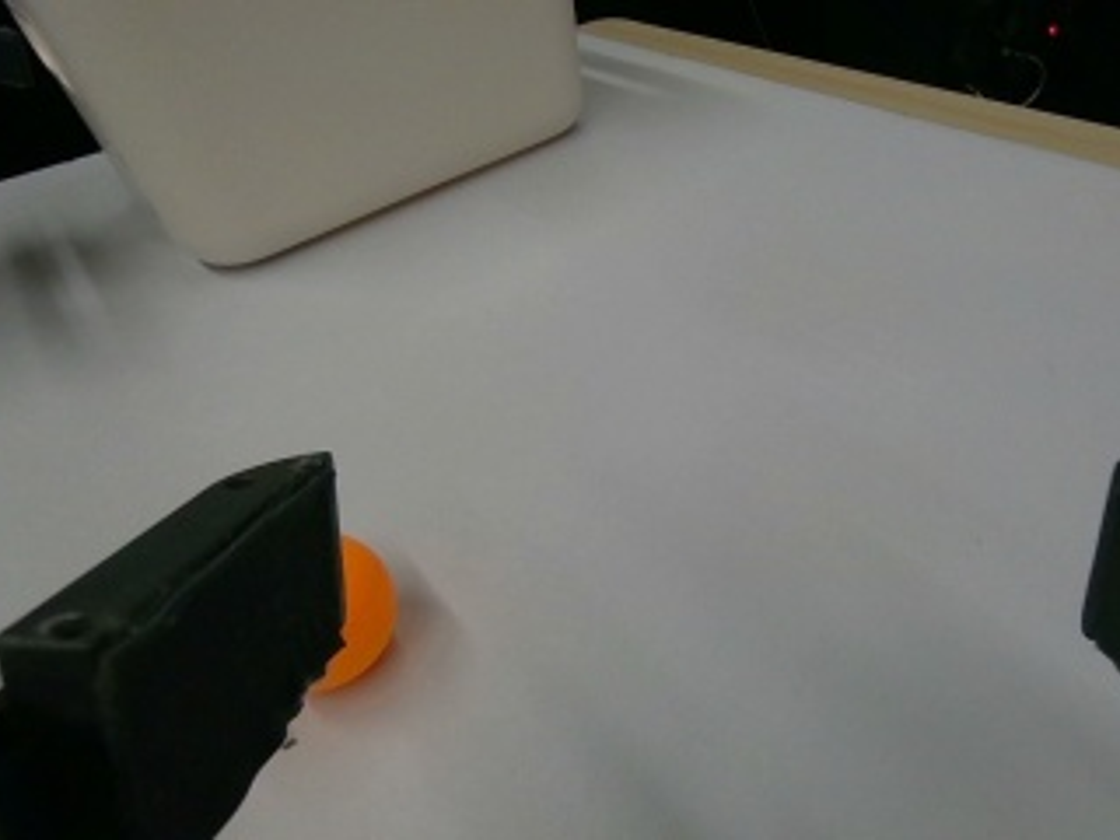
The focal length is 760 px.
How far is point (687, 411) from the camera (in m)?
0.263
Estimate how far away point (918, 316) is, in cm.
28.2
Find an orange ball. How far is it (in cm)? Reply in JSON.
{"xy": [372, 610], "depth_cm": 19.4}
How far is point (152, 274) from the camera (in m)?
0.393
